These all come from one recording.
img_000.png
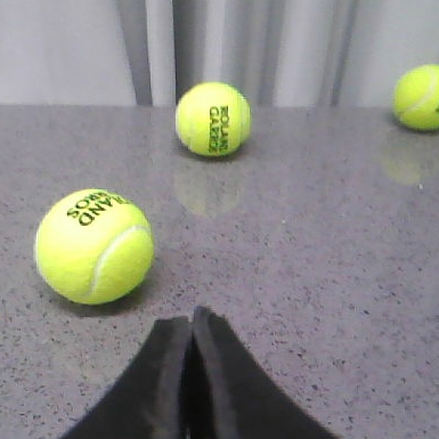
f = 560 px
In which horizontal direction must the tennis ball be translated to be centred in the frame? right
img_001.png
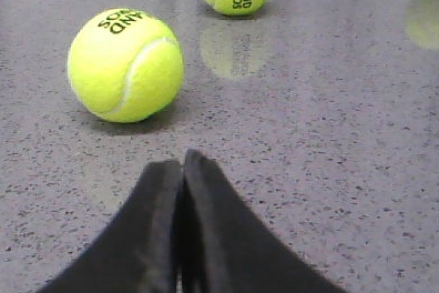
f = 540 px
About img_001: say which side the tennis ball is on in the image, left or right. left
